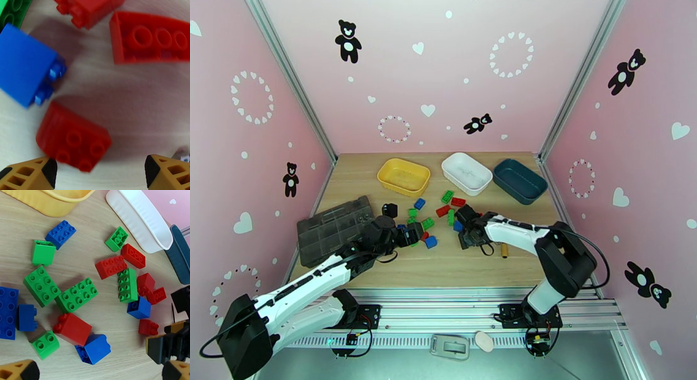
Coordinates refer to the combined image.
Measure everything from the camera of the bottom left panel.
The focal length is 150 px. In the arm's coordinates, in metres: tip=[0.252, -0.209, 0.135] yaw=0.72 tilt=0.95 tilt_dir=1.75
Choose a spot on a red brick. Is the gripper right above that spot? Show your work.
Red brick: pixel (72, 328)
Going straight down, the gripper lands at: (51, 354)
Error right in the picture ≈ 0.024 m
Error up in the picture ≈ 0.036 m
Picture right, in the arm's axes = (cos(yaw), sin(yaw)) = (cos(0.72), sin(0.72)) = (0.752, 0.659)
Picture up, in the arm's axes = (-sin(yaw), cos(yaw)) = (-0.659, 0.752)
Move = error right · picture right + error up · picture up = 0.024 · (0.752, 0.659) + 0.036 · (-0.659, 0.752) = (-0.006, 0.043) m
New position = tip + move = (0.252, -0.209) + (-0.006, 0.043) = (0.246, -0.166) m
Distance to move = √((-0.006)² + 0.043²) = 0.043 m
Lined up (within 0.02 m)? 0.043 ≥ 0.02, so no
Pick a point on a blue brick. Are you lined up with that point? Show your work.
Blue brick: pixel (94, 348)
Going straight down, the gripper lands at: (51, 354)
Error right in the picture ≈ 0.059 m
Error up in the picture ≈ 0.011 m
Picture right, in the arm's axes = (cos(yaw), sin(yaw)) = (cos(0.72), sin(0.72)) = (0.752, 0.659)
Picture up, in the arm's axes = (-sin(yaw), cos(yaw)) = (-0.659, 0.752)
Move = error right · picture right + error up · picture up = 0.059 · (0.752, 0.659) + 0.011 · (-0.659, 0.752) = (0.037, 0.047) m
New position = tip + move = (0.252, -0.209) + (0.037, 0.047) = (0.289, -0.162) m
Distance to move = √(0.037² + 0.047²) = 0.060 m
Lined up (within 0.02 m)? 0.060 ≥ 0.02, so no
